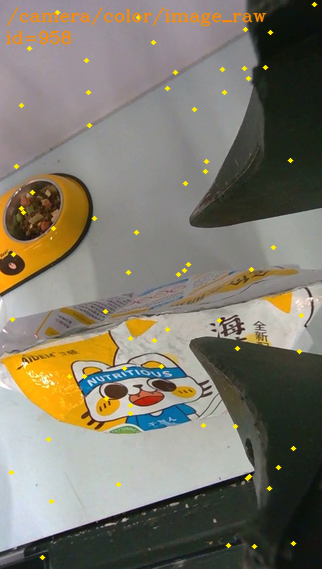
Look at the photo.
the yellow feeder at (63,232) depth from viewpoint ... 54.2 cm.
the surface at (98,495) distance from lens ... 43.2 cm.
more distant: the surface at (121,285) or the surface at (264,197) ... The surface at (121,285).
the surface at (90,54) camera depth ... 53.6 cm.
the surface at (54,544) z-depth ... 43.1 cm.
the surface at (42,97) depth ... 57.1 cm.
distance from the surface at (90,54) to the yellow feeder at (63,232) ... 33.9 cm.
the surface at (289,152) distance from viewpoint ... 6.2 cm.
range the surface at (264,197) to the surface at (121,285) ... 42.9 cm.
